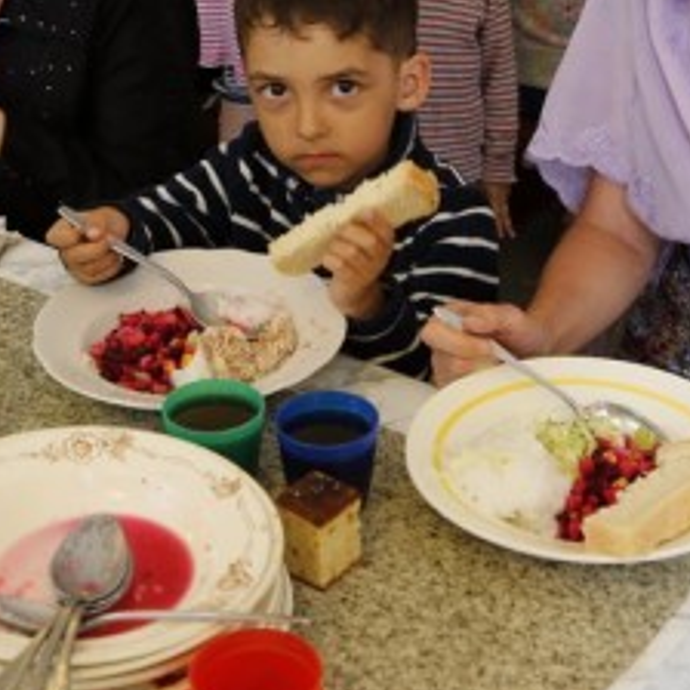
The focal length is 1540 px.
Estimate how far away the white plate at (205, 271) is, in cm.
151.7
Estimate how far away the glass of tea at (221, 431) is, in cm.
126.2
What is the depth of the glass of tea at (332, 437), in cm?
125.4
